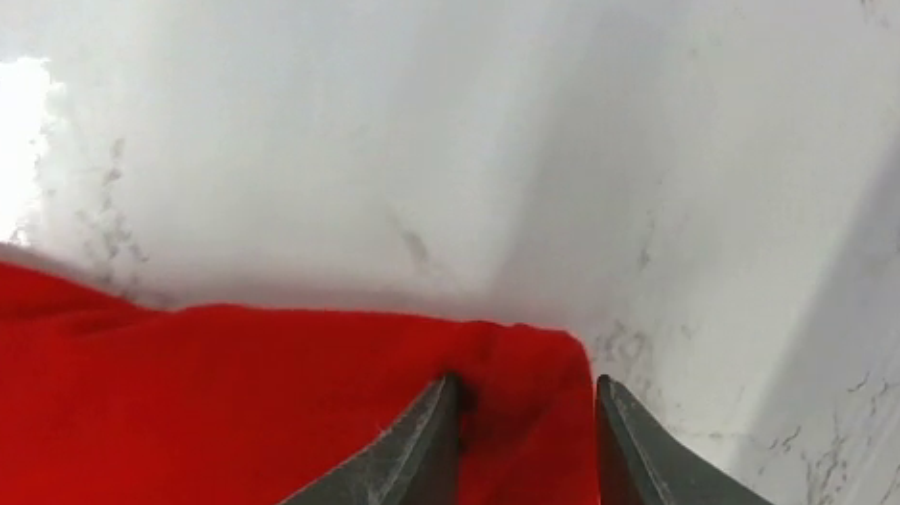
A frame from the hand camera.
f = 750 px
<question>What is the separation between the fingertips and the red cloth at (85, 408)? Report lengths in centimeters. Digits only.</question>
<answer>8.4</answer>
